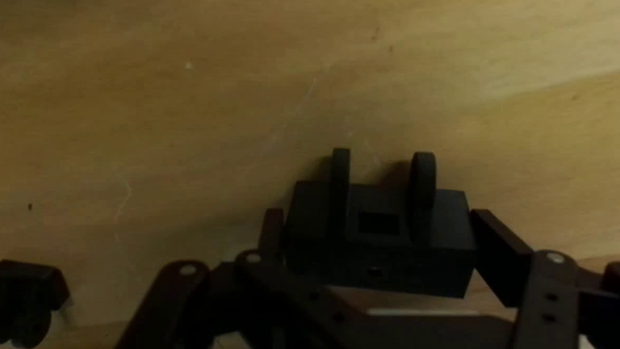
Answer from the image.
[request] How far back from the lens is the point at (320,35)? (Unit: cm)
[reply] Close to 14.7 centimeters.
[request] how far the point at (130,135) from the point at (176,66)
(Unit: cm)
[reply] Just about 4.3 centimeters.
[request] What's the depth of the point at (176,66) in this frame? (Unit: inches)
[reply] It's 6.2 inches away.
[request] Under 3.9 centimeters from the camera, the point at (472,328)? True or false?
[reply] false
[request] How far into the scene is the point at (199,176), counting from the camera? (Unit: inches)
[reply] The point at (199,176) sits about 7.4 inches away.
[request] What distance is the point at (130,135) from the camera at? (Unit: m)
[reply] Its depth is about 0.178 meters.
